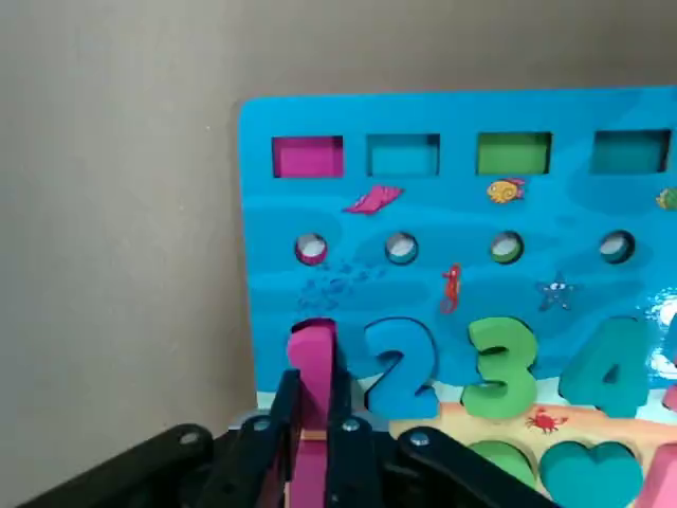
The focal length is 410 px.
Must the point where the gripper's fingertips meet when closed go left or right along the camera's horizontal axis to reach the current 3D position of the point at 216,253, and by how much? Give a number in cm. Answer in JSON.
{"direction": "left", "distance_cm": 3.9}

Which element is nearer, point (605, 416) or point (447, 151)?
point (447, 151)

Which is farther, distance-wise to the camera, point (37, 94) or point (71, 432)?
point (71, 432)

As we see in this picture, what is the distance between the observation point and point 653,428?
15.7cm

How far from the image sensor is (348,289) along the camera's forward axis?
0.490ft

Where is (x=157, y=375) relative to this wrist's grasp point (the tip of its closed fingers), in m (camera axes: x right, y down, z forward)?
(-0.068, -0.002, 0.015)

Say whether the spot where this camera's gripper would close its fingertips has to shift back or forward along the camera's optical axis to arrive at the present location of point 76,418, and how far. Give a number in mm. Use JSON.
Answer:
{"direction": "forward", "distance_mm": 22}

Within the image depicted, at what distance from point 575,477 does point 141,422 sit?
180 millimetres

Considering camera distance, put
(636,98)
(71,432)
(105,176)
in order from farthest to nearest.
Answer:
(71,432) > (105,176) > (636,98)

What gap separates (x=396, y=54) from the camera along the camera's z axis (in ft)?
0.450

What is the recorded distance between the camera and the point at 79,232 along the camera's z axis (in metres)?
0.158

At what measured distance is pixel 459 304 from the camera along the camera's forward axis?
148 millimetres

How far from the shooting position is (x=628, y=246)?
5.61 inches

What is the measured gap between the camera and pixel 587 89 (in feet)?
0.425

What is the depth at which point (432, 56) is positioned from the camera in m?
0.136

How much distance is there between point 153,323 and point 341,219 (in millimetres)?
88

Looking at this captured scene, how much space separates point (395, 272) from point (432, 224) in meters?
0.021

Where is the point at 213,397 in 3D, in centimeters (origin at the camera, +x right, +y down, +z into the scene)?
(-5.3, 5.8, 17.2)

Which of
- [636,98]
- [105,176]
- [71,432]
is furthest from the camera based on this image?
[71,432]

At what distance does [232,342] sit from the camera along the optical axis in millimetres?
166

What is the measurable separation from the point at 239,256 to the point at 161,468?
0.265 feet

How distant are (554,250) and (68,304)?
188mm

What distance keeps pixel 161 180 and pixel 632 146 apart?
0.164 m

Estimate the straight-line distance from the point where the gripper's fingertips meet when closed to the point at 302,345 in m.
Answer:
0.023

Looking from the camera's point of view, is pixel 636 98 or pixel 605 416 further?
pixel 605 416

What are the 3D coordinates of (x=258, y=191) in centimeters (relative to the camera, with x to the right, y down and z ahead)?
(-2.8, -2.4, 14.3)

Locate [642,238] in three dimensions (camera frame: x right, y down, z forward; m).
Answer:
(0.104, -0.007, 0.139)
